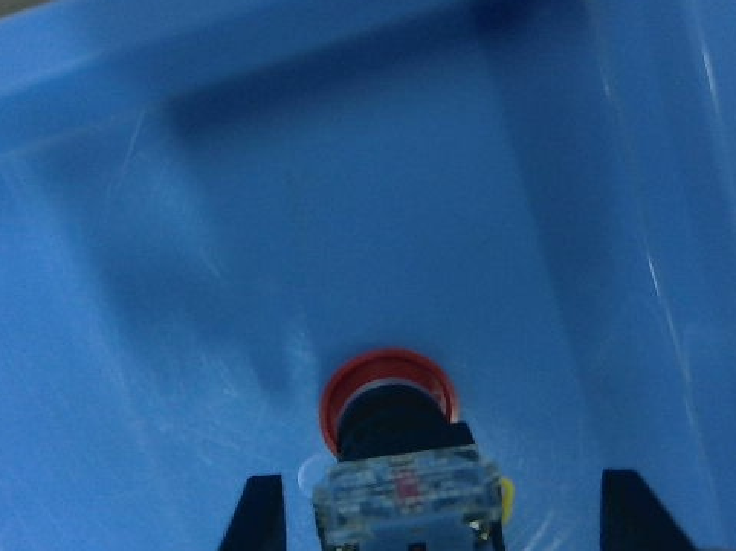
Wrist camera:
(1) is pixel (701, 74) behind pixel (184, 509) depth-wise
Answer yes or no.
Solution: no
(2) For pixel (158, 78) and pixel (461, 476), how much farther from the camera is the first in cm?
Solution: 3.4 cm
(3) Which object has the greater depth, pixel (446, 240) or pixel (663, 74)?
Solution: pixel (446, 240)
(4) Judging from the image, how far is pixel (663, 74) from pixel (461, 476) in cm?
Solution: 10.6 cm
(5) Could you tell me how far apart pixel (446, 240) and pixel (701, 74) really are in cm?
Solution: 7.4 cm
(6) Can you measure pixel (158, 78) to pixel (315, 296) in cm?
Solution: 6.9 cm
